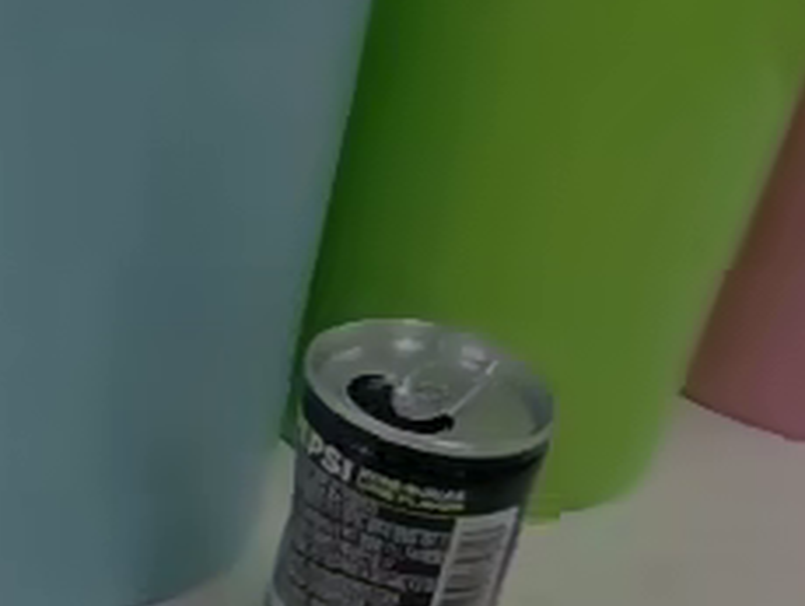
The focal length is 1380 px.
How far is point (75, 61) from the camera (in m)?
0.273
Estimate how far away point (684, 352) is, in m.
0.438
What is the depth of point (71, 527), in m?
0.343
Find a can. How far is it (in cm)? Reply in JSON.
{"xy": [411, 488], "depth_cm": 26.6}
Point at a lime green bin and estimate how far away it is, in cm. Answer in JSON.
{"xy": [596, 8], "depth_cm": 34.5}
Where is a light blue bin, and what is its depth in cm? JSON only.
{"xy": [43, 15], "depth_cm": 26.6}
